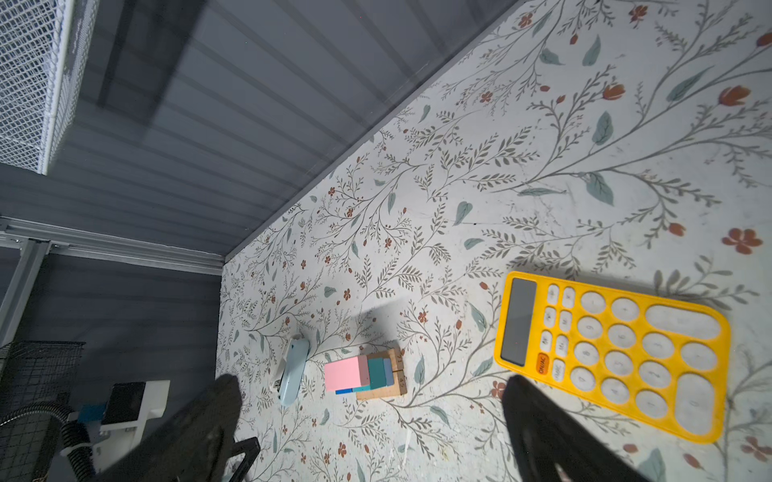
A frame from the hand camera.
If the robot grabbed the pink block near (346, 374) when it meant to grab the yellow calculator near (609, 354), did it err to the right or left? left
Does a push to the left in the image carry the yellow calculator near (609, 354) away from or toward the pink block near (346, 374)? toward
In a depth image where larger numbers mean farther from the camera, which would have the larger value, the pale blue stapler near (292, 372) or the yellow calculator near (609, 354)? the pale blue stapler
